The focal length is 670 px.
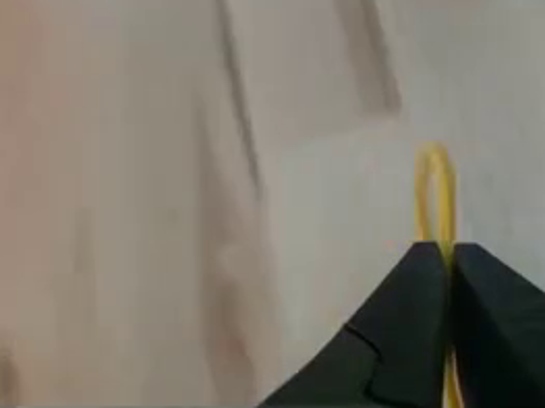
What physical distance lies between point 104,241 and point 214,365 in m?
0.05

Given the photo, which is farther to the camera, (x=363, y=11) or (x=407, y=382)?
(x=363, y=11)

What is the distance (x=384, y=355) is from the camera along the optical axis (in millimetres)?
69

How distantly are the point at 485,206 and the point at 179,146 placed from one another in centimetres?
8.9

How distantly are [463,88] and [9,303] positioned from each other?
0.14 m

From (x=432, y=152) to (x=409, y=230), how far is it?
0.071 feet

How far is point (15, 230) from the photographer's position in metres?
0.21

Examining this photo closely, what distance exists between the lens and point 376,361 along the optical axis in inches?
2.65

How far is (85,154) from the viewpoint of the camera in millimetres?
211

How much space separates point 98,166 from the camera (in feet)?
0.68

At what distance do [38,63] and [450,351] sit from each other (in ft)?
0.58

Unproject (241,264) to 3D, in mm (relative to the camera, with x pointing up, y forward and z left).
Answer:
(-16, 187, 8)

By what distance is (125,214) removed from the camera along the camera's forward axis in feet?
0.66

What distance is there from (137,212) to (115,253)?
0.043 feet

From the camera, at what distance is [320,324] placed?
0.577ft

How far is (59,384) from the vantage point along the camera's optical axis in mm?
199

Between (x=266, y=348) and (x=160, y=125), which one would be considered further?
(x=160, y=125)

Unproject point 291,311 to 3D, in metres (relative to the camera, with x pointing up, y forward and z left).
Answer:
(-0.028, 0.179, -0.006)

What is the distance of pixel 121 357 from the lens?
0.19 metres

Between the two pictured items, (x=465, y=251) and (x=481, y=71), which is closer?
(x=465, y=251)

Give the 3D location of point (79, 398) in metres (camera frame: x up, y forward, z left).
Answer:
(-0.052, 0.196, 0.051)

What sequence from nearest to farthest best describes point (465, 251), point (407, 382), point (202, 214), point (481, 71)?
point (407, 382) < point (465, 251) < point (481, 71) < point (202, 214)

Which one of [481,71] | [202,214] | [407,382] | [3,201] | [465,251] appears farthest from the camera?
[3,201]
